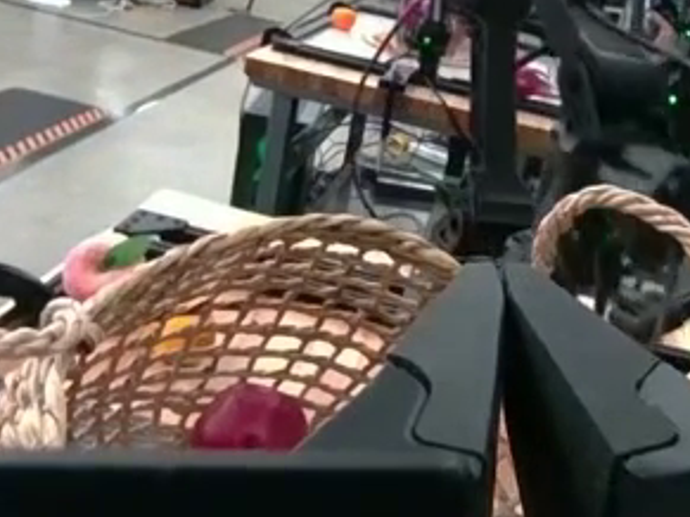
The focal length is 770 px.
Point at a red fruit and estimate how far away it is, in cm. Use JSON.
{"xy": [254, 418], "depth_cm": 50.3}
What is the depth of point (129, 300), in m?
0.365
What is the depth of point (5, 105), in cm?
347.2
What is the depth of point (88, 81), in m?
4.023
